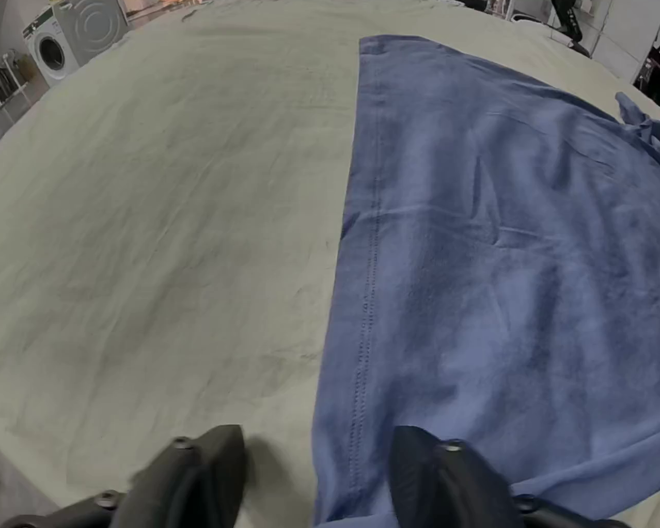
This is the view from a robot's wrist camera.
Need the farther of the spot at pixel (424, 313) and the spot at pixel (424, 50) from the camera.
The spot at pixel (424, 50).
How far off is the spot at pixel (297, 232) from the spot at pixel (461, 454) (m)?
0.126 m.
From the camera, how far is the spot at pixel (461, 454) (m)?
0.077 m.
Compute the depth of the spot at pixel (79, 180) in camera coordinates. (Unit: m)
0.194 m.
